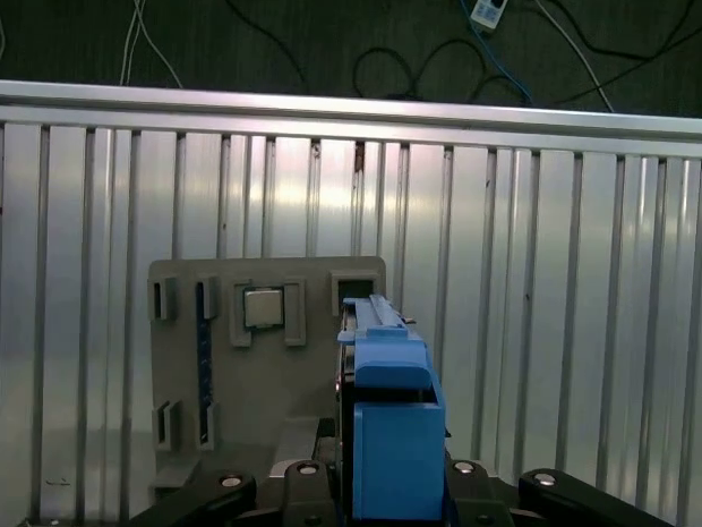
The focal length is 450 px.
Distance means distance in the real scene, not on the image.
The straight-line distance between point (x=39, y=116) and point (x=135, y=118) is 9 cm.
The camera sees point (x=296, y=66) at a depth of 123 cm.
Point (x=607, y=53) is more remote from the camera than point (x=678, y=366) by 85 cm.
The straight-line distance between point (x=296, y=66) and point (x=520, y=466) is 114 cm.
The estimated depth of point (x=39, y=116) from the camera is 39 cm.
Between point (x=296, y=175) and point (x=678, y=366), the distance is 40 cm.
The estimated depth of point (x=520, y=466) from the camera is 41 cm.
